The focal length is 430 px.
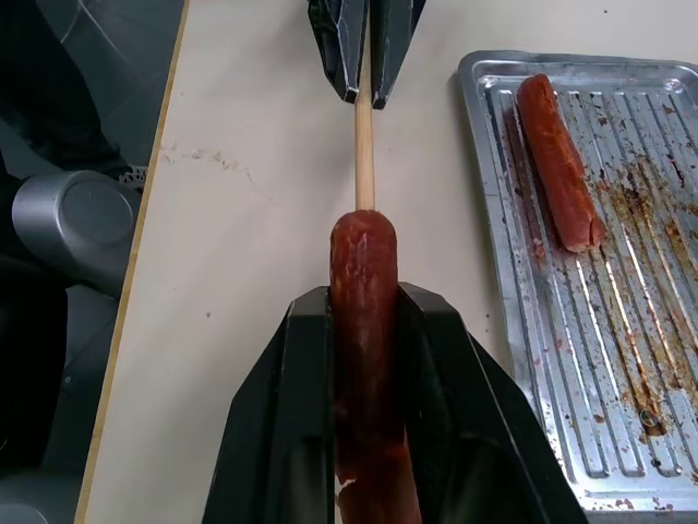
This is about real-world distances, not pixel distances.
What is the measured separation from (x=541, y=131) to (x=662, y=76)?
9.7cm

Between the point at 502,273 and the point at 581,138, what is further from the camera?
the point at 581,138

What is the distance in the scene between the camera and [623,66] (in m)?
0.235

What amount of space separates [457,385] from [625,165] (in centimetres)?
20.7

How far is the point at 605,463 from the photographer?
0.507 feet

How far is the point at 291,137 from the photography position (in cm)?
22.5

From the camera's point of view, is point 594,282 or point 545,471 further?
point 594,282

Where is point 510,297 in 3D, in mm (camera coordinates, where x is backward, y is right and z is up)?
(-179, 71, -16)

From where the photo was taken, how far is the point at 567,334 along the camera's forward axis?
6.97 inches

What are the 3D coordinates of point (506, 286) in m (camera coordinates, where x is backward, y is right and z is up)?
(-0.181, 0.070, -0.011)

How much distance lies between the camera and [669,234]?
0.646 feet

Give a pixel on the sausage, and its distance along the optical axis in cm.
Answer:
[363, 316], 8.3 cm

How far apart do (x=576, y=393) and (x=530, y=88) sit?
14.5 centimetres

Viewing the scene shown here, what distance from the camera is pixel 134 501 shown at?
0.149 m

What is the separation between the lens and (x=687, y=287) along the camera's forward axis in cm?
18.6

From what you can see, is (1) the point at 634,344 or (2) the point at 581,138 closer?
(1) the point at 634,344

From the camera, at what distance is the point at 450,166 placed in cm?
21.7

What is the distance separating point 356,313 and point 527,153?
17.2 centimetres
